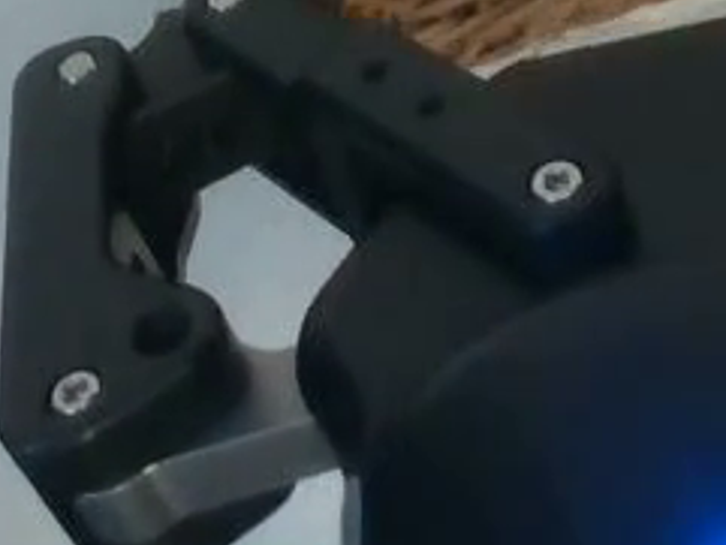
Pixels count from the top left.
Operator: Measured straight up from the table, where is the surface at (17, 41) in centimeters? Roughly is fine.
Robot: 0 centimetres
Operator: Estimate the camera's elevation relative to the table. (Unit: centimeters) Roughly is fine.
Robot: 35 centimetres
